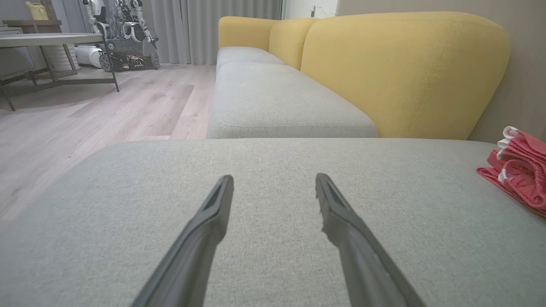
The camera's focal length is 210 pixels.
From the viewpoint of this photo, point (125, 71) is 8 ft away.
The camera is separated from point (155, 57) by 9 ft.
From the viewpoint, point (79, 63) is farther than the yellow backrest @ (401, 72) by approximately 6 ft.
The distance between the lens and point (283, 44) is 6 ft.
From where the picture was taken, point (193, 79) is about 8 ft away.
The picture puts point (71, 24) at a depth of 9 ft.
